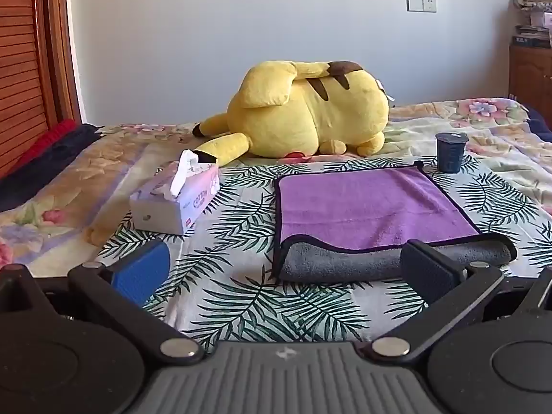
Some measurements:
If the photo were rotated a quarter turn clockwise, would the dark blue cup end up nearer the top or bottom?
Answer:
bottom
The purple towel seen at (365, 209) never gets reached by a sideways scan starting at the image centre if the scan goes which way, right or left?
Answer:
left
